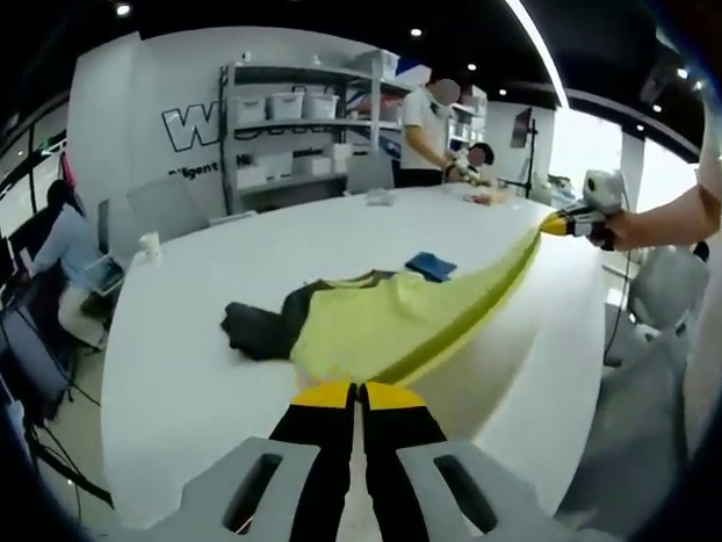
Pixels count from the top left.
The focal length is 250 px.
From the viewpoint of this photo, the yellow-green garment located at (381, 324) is 374 millimetres away.
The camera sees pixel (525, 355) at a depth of 324 millimetres.
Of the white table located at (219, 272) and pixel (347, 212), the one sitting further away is pixel (347, 212).
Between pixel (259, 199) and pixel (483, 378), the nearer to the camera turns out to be pixel (483, 378).
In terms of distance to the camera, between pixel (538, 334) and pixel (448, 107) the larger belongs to pixel (448, 107).
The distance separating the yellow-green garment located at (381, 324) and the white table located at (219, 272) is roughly 423 millimetres.
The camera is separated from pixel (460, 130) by 3317 millimetres.
